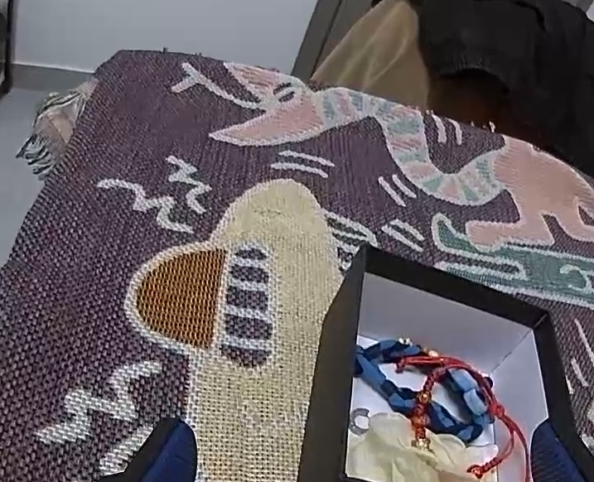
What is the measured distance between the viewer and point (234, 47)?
1628 mm

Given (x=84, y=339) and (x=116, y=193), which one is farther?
(x=116, y=193)

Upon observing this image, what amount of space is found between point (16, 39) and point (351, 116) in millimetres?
1634

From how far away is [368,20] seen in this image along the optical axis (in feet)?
2.187

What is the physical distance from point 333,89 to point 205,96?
0.111 metres

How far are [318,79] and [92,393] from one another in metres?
0.644

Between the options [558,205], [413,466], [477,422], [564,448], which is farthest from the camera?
[558,205]

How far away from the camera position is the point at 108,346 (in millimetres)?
216

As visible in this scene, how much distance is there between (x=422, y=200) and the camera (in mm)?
385

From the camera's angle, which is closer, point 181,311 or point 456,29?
point 181,311

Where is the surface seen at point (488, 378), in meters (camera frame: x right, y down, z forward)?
(0.098, 0.071, 0.242)

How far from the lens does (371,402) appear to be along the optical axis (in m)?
0.231

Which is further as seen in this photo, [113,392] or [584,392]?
[584,392]

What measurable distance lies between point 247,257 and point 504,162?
0.288 metres

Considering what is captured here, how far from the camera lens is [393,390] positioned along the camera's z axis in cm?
23.3

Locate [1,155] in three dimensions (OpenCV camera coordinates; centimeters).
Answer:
(-91.1, -27.7, 136.2)

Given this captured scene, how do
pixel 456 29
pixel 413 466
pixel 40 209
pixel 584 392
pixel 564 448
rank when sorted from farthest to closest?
pixel 456 29 > pixel 584 392 > pixel 40 209 > pixel 413 466 > pixel 564 448

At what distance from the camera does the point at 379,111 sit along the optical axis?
434mm

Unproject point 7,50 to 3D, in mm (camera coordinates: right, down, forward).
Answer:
(-1025, -675, 1489)

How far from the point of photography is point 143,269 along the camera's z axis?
25.4 cm

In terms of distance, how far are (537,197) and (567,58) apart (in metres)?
0.343

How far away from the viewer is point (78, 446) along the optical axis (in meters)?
0.177

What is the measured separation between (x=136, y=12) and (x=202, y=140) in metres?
1.424
